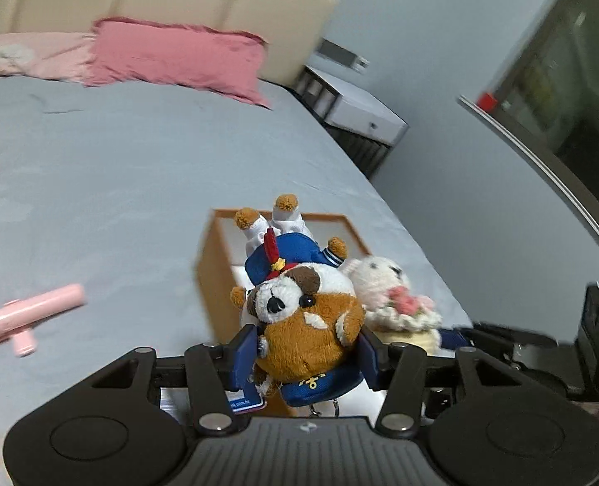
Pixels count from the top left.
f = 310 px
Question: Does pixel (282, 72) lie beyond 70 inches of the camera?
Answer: No.

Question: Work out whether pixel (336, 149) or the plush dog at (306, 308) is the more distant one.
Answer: I'd go with pixel (336, 149).

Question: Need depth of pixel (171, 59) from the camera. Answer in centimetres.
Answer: Its depth is about 87.8 centimetres.

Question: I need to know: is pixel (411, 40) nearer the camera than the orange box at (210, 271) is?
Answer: No.

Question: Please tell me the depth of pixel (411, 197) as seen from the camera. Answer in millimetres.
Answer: Maybe 1589 millimetres.

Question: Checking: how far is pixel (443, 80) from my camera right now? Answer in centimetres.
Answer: It's about 140.9 centimetres away.

